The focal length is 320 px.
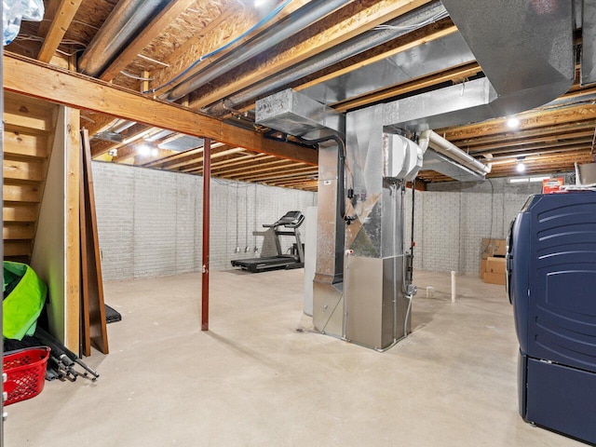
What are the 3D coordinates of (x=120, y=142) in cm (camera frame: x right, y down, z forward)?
(-255, -116, 463)

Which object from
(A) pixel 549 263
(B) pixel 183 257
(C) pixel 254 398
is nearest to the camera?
(A) pixel 549 263

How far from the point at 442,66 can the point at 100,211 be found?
6.21 m

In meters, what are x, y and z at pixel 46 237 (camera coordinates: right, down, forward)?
(-2.39, 0.13, 3.05)

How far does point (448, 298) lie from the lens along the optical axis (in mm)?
5297

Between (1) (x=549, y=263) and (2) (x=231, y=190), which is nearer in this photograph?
(1) (x=549, y=263)

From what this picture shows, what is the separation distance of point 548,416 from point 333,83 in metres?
2.80

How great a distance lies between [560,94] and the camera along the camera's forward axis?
2.14 m

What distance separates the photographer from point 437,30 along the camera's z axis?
2072 mm

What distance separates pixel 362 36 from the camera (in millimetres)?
2170

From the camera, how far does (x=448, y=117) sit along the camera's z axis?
286cm

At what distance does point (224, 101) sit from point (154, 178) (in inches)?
167

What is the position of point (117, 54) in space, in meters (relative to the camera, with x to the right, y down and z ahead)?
(-1.45, -1.36, 2.60)

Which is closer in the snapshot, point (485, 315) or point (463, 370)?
point (463, 370)

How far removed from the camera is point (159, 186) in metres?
6.98

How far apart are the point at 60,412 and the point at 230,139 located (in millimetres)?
2955

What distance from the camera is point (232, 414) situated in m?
2.05

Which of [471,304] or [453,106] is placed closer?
[453,106]

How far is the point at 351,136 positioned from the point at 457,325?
2608 mm

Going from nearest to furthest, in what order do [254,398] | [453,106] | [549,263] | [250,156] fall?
[549,263] < [254,398] < [453,106] < [250,156]

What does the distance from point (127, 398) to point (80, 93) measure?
8.00 ft

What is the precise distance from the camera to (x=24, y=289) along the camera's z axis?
2.63m

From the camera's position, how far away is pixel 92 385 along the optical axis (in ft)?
7.86
